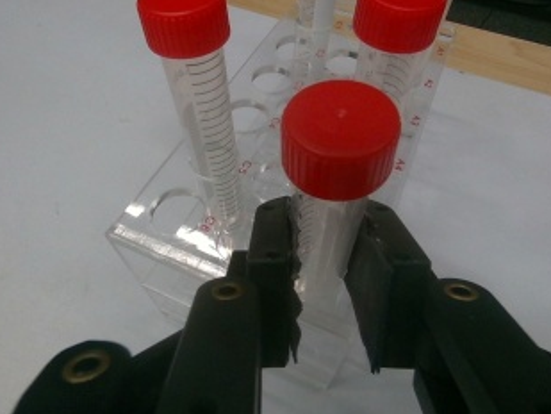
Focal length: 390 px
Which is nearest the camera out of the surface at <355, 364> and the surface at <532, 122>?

the surface at <355, 364>

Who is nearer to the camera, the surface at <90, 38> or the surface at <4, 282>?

the surface at <4, 282>

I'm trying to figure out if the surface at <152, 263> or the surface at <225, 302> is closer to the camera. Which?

the surface at <225, 302>

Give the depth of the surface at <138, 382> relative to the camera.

6.2cm

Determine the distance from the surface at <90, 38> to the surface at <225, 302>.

30.3cm

